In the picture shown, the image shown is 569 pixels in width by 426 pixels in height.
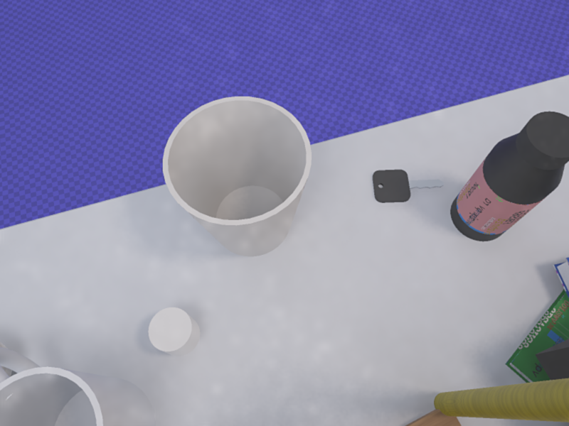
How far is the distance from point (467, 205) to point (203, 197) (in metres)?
0.186

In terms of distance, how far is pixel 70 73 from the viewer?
1218 mm

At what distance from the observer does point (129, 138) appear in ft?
3.695

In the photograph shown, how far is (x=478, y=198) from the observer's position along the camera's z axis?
294mm

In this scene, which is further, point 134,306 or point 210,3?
point 210,3

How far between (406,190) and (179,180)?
17.7cm

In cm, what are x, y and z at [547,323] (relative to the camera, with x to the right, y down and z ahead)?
(17.6, 7.4, 29.8)

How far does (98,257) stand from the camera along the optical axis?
0.336 m

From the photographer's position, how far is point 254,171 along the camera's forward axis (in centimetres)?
33.6

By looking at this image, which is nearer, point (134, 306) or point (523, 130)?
point (523, 130)

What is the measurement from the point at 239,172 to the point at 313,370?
151 mm

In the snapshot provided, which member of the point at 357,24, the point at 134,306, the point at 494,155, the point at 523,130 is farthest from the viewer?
the point at 357,24

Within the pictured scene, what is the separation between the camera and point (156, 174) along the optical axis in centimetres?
108.2

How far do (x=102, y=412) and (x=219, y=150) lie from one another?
17.4 centimetres

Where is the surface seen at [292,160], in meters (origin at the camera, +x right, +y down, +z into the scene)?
(0.005, -0.035, 0.293)

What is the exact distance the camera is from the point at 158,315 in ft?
0.950

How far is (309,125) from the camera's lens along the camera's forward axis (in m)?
1.129
